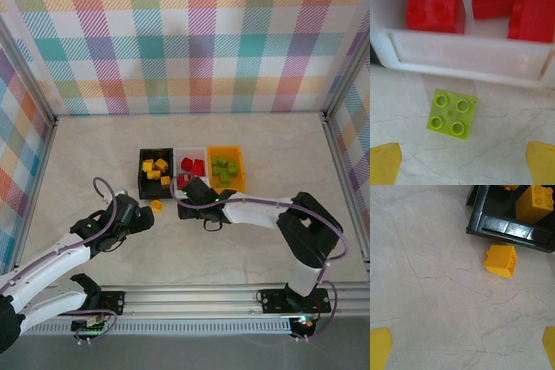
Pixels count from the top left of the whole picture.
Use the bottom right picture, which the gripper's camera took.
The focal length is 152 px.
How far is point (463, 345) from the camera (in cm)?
17.9
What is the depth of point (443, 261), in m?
0.189
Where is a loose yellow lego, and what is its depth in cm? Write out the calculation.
Pixel: (500, 260)
Endpoints: (497, 274), (503, 245)
Size in the image = sqrt((503 - 497)^2 + (274 - 245)^2) = 30 px
Real size ≈ 3.8 cm
Depth = focal length * real size / size in the image = 152 * 3.8 / 30 = 19.3 cm
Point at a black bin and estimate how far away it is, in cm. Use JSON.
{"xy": [514, 227], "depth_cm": 17.6}
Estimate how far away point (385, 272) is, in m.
0.169
